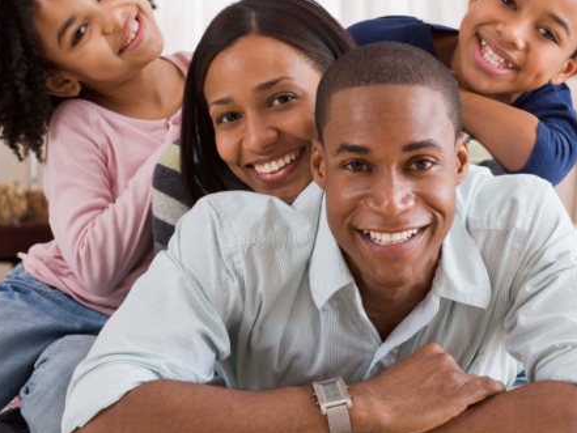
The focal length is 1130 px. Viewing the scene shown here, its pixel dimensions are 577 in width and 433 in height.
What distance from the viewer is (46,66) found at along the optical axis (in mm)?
2131

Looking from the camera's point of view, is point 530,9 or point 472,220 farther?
point 530,9

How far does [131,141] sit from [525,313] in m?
0.90

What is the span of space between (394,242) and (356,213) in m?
0.06

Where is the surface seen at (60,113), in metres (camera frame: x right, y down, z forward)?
(-0.43, -0.20, 2.15)

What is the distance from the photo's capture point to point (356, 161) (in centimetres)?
137

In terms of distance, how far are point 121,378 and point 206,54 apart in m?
0.57

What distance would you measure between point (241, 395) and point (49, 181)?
866 mm

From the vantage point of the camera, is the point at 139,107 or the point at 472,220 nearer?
the point at 472,220

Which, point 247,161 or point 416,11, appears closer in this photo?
point 247,161

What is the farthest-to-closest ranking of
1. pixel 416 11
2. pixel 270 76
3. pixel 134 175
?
pixel 416 11
pixel 134 175
pixel 270 76

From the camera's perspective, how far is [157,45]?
6.90ft

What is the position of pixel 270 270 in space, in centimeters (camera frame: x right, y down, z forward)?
(-2, 7, 149)

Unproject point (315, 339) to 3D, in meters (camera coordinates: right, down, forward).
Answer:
(0.04, 0.16, 1.52)

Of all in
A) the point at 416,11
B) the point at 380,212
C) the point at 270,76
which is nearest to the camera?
the point at 380,212

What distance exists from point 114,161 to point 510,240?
0.86 meters

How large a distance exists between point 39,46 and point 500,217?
101 cm

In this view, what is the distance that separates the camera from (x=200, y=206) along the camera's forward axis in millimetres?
1544

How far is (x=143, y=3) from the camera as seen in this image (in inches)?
84.7

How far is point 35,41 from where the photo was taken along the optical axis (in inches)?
81.6

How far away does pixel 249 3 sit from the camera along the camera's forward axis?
174 cm

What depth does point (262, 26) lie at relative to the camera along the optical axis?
5.52ft

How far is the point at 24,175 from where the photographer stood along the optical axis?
4786 millimetres
